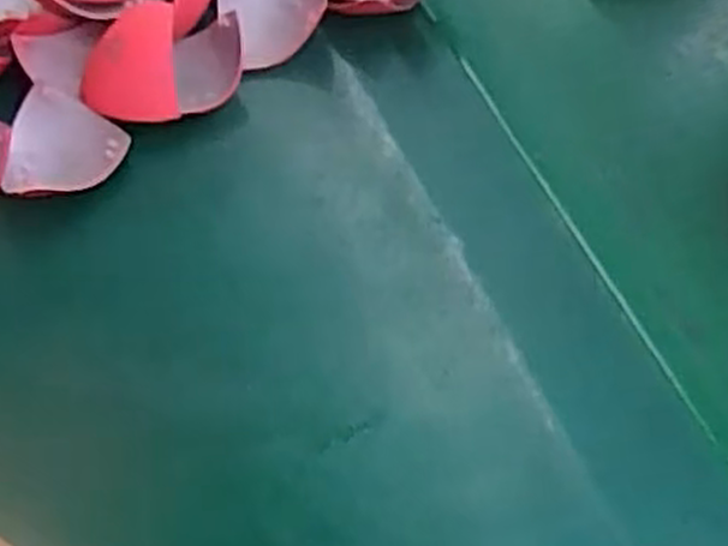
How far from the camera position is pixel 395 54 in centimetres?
49.3

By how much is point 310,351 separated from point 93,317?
98 millimetres

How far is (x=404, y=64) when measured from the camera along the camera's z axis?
19.19 inches

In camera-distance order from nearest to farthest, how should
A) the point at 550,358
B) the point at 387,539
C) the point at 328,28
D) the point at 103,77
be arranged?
the point at 387,539, the point at 550,358, the point at 103,77, the point at 328,28

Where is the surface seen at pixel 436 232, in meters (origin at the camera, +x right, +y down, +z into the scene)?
(0.032, -0.018, 0.424)

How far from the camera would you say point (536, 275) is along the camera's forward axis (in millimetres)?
416

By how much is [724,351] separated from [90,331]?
268 mm

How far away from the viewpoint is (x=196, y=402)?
0.379 m

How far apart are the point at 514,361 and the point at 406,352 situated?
0.145ft

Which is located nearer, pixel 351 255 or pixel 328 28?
pixel 351 255

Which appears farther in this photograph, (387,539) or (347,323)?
(347,323)

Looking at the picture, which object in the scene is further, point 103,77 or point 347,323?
point 103,77

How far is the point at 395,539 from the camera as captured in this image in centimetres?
34.5

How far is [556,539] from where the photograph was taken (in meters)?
0.342

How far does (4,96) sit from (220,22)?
110 mm

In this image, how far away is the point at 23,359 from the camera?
402 mm

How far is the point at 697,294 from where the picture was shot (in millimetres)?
411

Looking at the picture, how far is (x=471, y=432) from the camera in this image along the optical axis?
0.366 metres

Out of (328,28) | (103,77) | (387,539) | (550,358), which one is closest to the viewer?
(387,539)

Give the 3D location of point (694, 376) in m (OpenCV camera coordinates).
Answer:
(0.136, 0.043, 0.388)

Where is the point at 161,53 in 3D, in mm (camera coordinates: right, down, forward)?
(-94, -101, 449)

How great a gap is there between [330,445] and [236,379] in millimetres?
51

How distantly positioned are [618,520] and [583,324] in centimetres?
9.1
